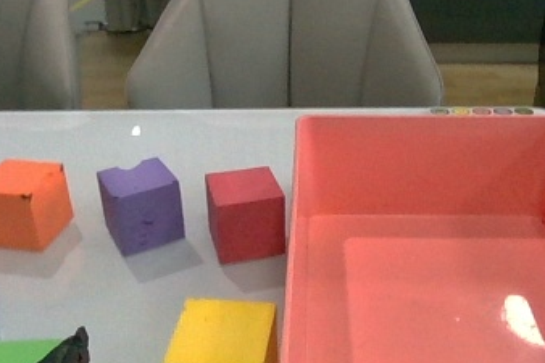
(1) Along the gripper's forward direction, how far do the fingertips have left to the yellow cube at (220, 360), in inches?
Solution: About 8.0in.
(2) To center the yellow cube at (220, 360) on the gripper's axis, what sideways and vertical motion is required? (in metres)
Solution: You'd move 0.042m to the left and 0.200m down.
